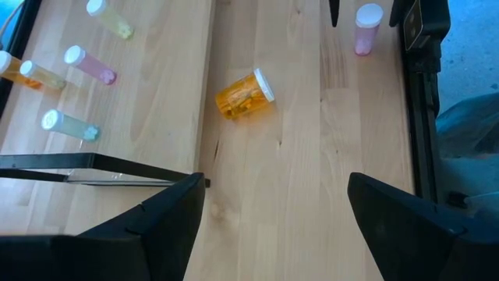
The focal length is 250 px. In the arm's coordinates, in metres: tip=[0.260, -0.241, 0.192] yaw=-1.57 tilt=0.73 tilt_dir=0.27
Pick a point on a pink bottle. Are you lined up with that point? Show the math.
Pink bottle: at (79, 58)
Spot straight below the gripper: (300, 217)
Error right in the picture ≈ -0.263 m
Error up in the picture ≈ 0.193 m
Picture right, in the arm's axes = (cos(yaw), sin(yaw)) = (cos(-1.57), sin(-1.57)) = (0.001, -1.000)
Picture up, in the arm's axes = (-sin(yaw), cos(yaw)) = (1.000, 0.001)
Move = error right × picture right + error up × picture up = -0.263 × (0.001, -1.000) + 0.193 × (1.000, 0.001) = (0.193, 0.263) m
New position = tip + move = (0.260, -0.241) + (0.193, 0.263) = (0.453, 0.022) m
Length of the move = √(0.193² + 0.263²) = 0.326 m
Lined up (within 0.02 m)? 0.326 ≥ 0.02, so no
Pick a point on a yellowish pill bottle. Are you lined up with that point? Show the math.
Yellowish pill bottle: at (248, 94)
Spot straight below the gripper: (300, 217)
Error right in the picture ≈ -0.052 m
Error up in the picture ≈ 0.143 m
Picture right, in the arm's axes = (cos(yaw), sin(yaw)) = (cos(-1.57), sin(-1.57)) = (0.001, -1.000)
Picture up, in the arm's axes = (-sin(yaw), cos(yaw)) = (1.000, 0.001)
Move = error right × picture right + error up × picture up = -0.052 × (0.001, -1.000) + 0.143 × (1.000, 0.001) = (0.143, 0.052) m
New position = tip + move = (0.260, -0.241) + (0.143, 0.052) = (0.403, -0.189) m
Length of the move = √(0.143² + 0.052²) = 0.152 m
Lined up (within 0.02 m)? 0.152 ≥ 0.02, so no
